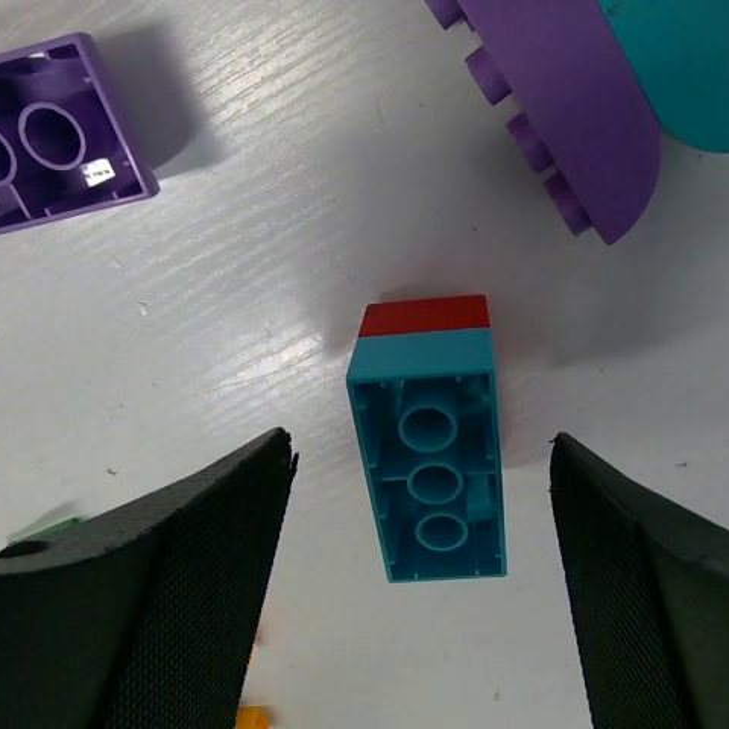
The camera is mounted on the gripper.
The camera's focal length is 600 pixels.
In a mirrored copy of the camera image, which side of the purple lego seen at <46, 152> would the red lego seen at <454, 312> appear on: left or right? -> left
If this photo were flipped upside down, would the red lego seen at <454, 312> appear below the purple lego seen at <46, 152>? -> no
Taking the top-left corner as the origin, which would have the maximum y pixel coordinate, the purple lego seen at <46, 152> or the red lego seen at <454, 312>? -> the red lego
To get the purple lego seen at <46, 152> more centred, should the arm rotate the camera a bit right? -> no
